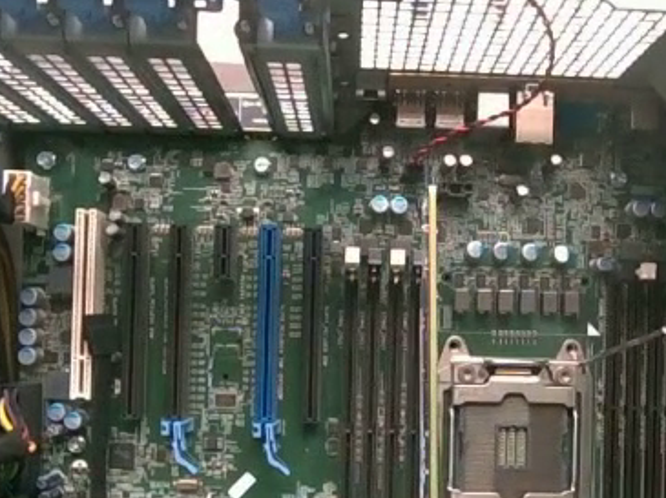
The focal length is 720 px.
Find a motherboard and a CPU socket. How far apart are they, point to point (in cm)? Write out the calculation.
Motherboard: at (269, 287), depth ~ 33.0 cm
CPU socket: at (515, 411), depth ~ 34.0 cm
Gap across the image ~ 12.8 cm
Depth gap = 34.0 - 33.0 = 1.0 cm
Total distance = sqrt(gap across the image**2 + depth gap**2) = sqrt(12.8**2 + 1.0**2) = 12.8 cm
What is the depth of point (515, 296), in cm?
34.4
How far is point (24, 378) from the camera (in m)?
0.332
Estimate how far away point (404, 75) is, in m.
0.307
